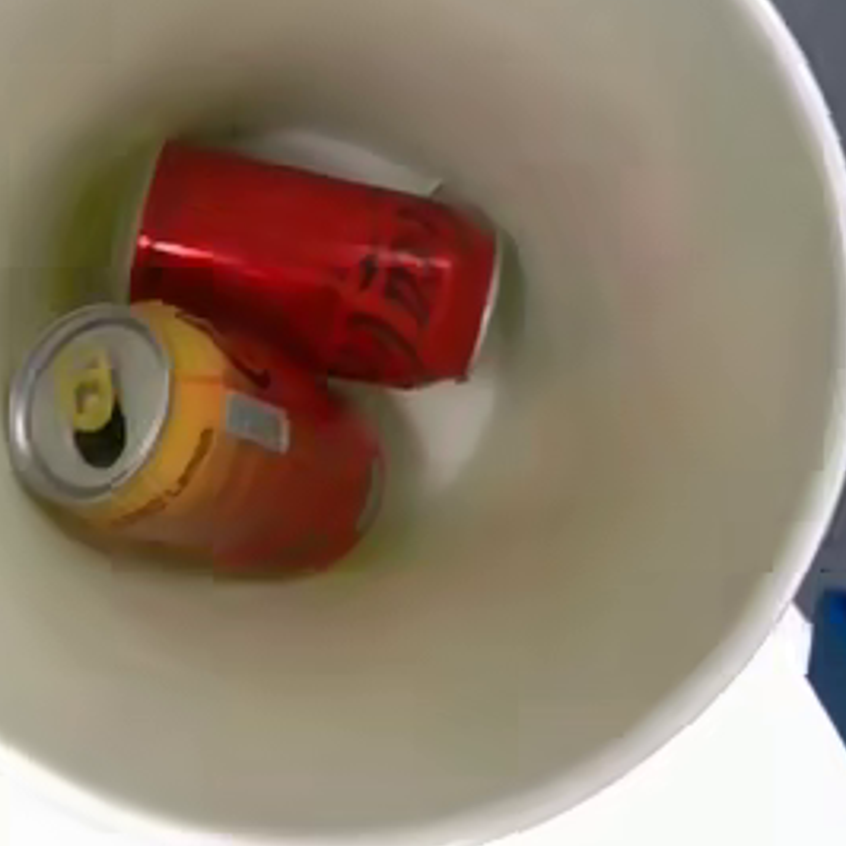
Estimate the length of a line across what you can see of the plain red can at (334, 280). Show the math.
Actual size ≈ 11.0 cm
Endpoints: (139, 233), (488, 317)
Apparent size = sqrt((488 - 139)^2 + (317 - 233)^2) = 359 px
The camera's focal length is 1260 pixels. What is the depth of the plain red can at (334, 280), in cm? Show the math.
Depth = focal length * actual size / apparent size = 1260 * 11.0 / 359 = 38.6 cm
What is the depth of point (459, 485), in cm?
41.1
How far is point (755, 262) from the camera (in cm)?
25.9
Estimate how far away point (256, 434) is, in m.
0.331
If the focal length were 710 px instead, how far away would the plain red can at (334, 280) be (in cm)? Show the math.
Depth = focal length * actual size / apparent size = 710 * 11.0 / 359 = 21.8 cm
